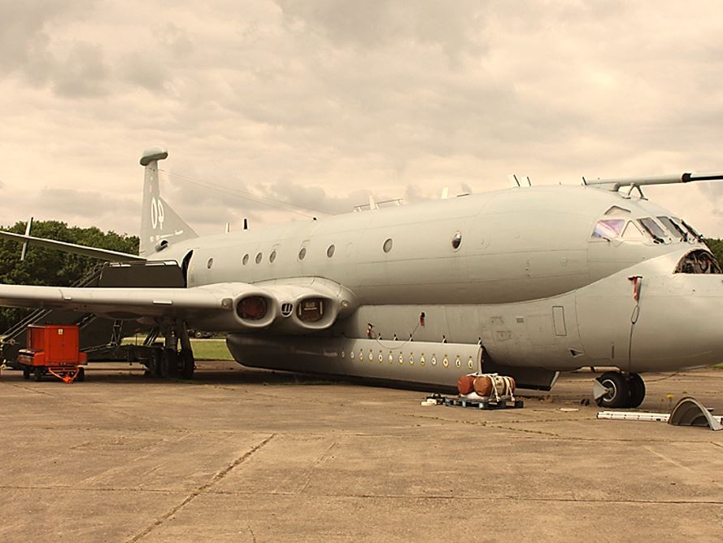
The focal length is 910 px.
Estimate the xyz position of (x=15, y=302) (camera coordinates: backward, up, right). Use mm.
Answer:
(-18342, -630, -7059)

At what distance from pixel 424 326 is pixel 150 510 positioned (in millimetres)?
11495

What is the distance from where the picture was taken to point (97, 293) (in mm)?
18497

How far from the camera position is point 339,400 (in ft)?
50.7

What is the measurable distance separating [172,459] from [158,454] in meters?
0.35

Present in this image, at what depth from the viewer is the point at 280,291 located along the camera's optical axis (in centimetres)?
1957

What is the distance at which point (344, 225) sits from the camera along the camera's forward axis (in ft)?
66.9

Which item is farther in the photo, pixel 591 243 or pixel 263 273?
pixel 263 273

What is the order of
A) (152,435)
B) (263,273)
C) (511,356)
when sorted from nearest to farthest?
(152,435) < (511,356) < (263,273)

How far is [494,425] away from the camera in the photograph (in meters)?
11.6

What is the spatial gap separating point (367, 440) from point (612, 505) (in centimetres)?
376

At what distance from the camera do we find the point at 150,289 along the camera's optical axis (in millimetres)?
20166

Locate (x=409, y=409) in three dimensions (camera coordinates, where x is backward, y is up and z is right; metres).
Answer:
(-13.79, -2.08, 0.72)

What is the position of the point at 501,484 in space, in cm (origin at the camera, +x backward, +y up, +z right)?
(-733, -170, 112)

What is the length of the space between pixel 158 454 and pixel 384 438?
263cm

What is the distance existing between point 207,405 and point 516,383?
19.1 feet

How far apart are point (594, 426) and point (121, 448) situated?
5.96 metres

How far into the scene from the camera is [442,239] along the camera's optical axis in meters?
16.8

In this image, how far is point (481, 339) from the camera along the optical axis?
635 inches

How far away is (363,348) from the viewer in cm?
1880

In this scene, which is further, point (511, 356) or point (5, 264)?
point (5, 264)

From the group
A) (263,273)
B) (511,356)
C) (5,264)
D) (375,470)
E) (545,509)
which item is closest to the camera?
(545,509)
